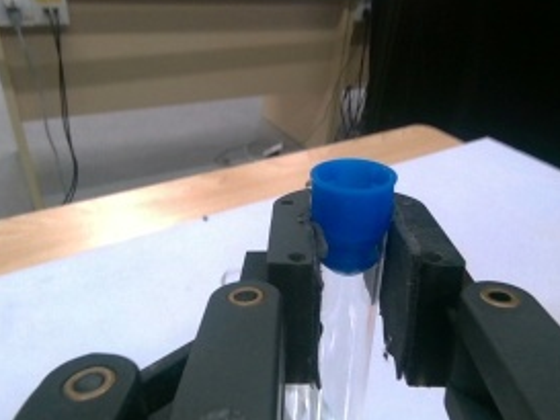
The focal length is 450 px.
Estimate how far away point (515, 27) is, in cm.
113.5
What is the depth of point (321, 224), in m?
0.10
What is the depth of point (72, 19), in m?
1.22
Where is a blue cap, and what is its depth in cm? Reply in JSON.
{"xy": [357, 220], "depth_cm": 9.2}
